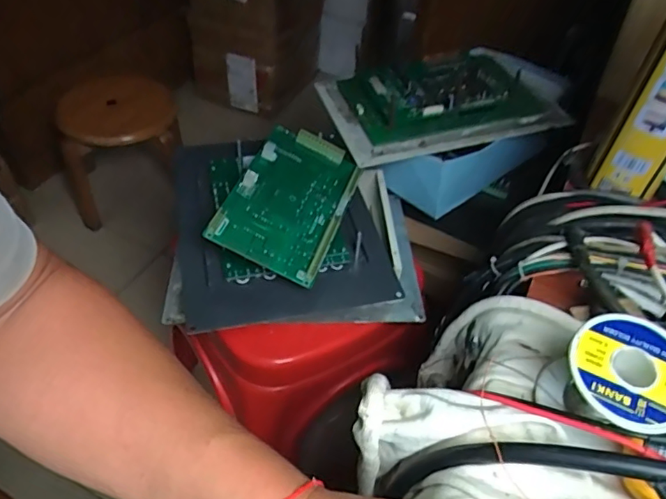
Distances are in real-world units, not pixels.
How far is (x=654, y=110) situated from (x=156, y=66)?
51.14 inches

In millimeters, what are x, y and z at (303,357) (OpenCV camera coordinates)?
(-33, 122, 606)

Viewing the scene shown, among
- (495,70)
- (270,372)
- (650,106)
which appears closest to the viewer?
(650,106)

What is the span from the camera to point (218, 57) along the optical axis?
1448 mm

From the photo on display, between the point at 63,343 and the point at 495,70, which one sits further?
the point at 495,70

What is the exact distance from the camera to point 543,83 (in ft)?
2.553

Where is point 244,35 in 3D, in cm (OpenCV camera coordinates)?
(-22.4, -54.1, 136.4)

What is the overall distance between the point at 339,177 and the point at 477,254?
273 mm

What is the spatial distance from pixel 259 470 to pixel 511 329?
0.221 m

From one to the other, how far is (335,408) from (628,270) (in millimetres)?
379

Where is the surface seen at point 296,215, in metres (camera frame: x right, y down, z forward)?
(-0.040, -0.037, 0.578)

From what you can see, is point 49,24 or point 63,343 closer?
point 63,343

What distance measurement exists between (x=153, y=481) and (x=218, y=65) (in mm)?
1384

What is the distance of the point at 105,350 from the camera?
279mm

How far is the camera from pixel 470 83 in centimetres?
74.2

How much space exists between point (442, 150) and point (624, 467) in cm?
48.4

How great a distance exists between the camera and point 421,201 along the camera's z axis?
720 millimetres

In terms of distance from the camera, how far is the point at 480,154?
710 millimetres

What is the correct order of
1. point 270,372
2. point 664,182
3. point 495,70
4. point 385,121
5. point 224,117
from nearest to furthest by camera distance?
1. point 664,182
2. point 270,372
3. point 385,121
4. point 495,70
5. point 224,117

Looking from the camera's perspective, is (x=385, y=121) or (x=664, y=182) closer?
(x=664, y=182)

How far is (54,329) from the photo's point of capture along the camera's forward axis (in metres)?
0.280

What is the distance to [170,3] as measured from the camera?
136.0 cm

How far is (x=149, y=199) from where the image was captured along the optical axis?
4.520 ft
